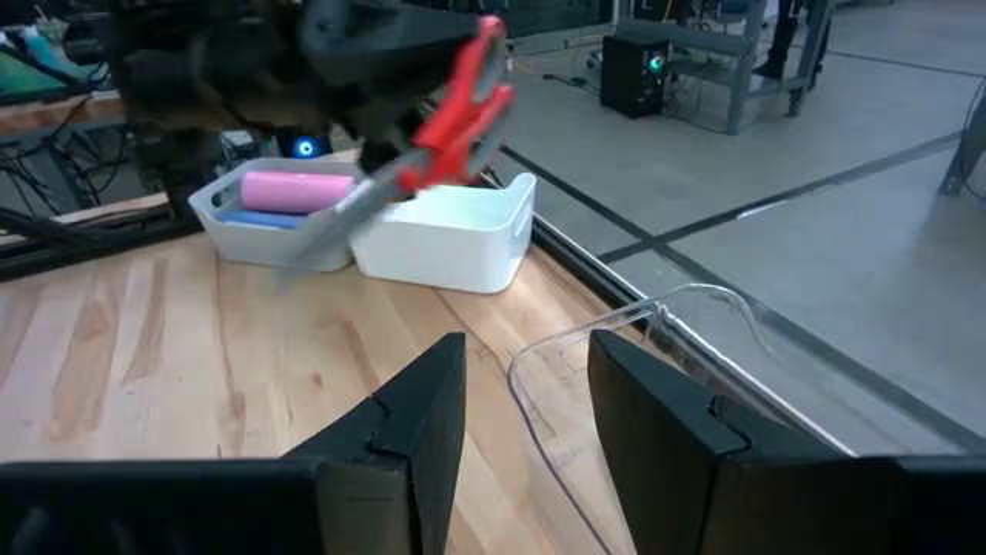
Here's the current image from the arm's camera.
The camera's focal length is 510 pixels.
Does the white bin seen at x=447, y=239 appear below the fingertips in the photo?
No.
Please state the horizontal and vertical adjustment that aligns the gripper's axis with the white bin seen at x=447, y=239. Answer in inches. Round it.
It's 2 inches left and 3 inches down in the gripper's frame.
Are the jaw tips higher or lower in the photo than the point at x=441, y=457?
In the photo, the jaw tips appear higher than the point at x=441, y=457.
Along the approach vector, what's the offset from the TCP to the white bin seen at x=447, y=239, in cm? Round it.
That'd be 38 centimetres.
